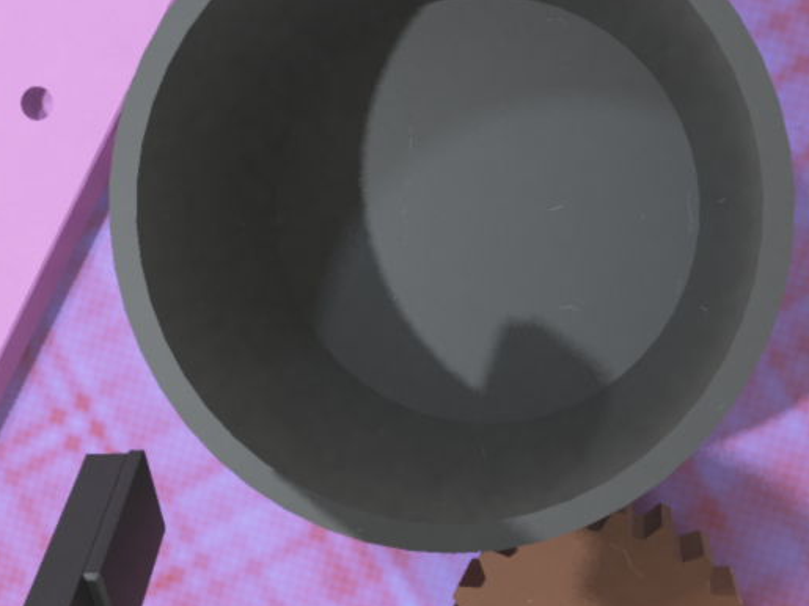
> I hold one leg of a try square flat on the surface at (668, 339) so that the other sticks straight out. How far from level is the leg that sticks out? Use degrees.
19
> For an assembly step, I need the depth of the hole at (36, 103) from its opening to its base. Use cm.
0.4
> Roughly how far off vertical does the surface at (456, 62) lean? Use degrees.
90
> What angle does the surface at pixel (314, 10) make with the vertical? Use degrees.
11
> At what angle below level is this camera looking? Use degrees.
77
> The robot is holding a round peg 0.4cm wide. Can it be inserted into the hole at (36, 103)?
Yes.
